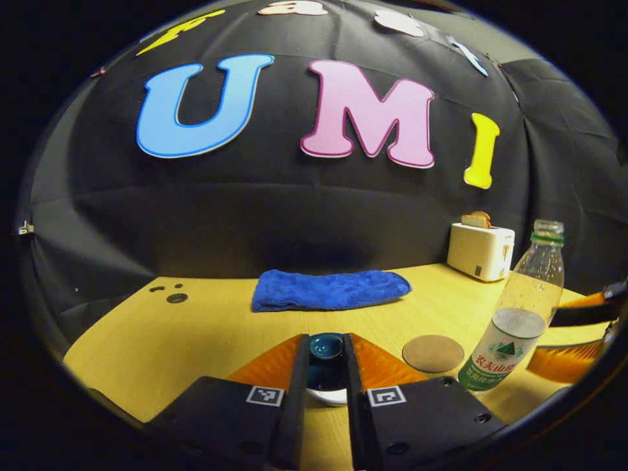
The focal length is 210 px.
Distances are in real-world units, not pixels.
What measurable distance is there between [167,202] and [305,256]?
1.186 feet

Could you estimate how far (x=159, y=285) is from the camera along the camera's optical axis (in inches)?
17.18

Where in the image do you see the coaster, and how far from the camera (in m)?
[433, 353], 0.216 m

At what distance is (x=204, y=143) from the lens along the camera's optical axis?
1.141ft

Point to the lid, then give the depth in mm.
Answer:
(326, 347), 125 mm

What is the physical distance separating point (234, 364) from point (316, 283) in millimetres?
287

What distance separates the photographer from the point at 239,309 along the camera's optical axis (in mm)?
374

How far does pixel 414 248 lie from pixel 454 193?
22.4 cm

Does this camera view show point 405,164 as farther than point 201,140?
Yes

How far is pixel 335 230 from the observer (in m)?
0.485

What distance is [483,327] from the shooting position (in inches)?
9.70

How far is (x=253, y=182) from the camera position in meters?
0.408

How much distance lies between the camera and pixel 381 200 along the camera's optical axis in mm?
473

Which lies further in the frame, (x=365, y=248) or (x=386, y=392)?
(x=365, y=248)

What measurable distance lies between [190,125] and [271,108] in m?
0.177

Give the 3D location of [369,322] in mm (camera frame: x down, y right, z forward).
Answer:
(175, 99, 335)

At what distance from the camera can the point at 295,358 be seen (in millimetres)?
102

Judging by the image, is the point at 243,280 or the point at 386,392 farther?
the point at 243,280

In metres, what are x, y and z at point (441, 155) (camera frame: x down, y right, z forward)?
(-0.248, 0.341, 0.449)
